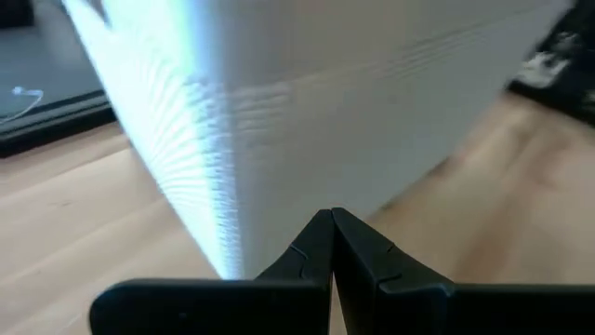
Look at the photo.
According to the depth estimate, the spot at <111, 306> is 1.3 inches from the camera.
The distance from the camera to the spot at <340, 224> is 3.5 inches.
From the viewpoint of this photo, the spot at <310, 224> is 3.4 inches away.
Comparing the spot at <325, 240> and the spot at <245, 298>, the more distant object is the spot at <325, 240>.
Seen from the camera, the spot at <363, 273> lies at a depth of 2.6 inches.
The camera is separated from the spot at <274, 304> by 1.3 inches.
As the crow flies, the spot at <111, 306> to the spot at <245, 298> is 0.6 inches.
